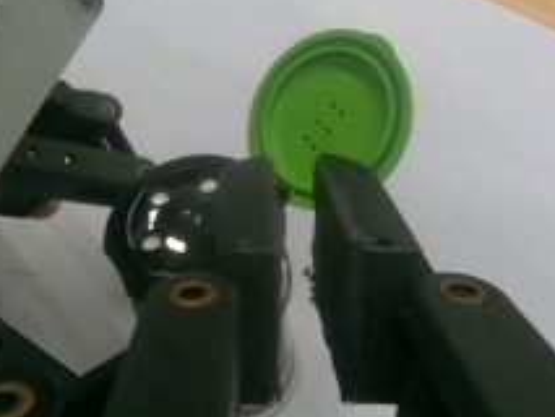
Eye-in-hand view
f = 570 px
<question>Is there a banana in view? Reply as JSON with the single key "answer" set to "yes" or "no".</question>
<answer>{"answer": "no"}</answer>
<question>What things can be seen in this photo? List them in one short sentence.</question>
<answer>In view are a green round lid-like item with small holes, a shiny black rounded object, dark gripper fingers and a white surface.</answer>
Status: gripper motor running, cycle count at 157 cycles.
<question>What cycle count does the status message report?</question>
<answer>The status message reports 157 cycles.</answer>
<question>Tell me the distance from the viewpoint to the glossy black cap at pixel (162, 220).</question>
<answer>4.9 inches.</answer>
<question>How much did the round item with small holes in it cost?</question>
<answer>The photo can't tell me what it cost.</answer>
